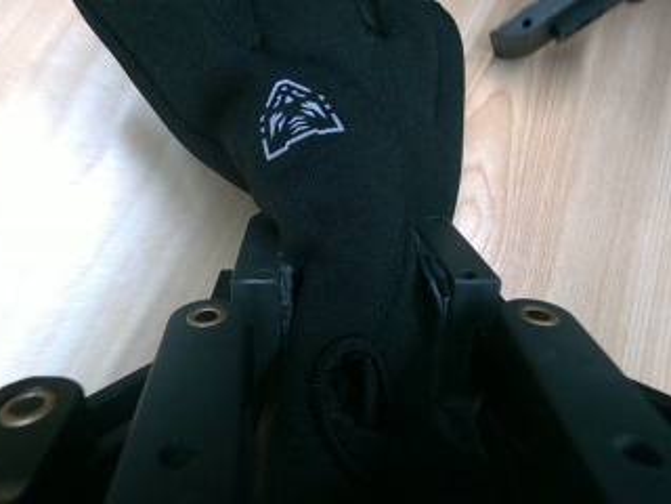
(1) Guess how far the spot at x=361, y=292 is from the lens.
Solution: 0.09 m
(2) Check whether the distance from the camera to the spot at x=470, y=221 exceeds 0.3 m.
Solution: no
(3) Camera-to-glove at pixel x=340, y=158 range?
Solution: 0.09 m
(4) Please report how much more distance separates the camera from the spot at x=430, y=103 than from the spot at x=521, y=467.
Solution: 0.05 m
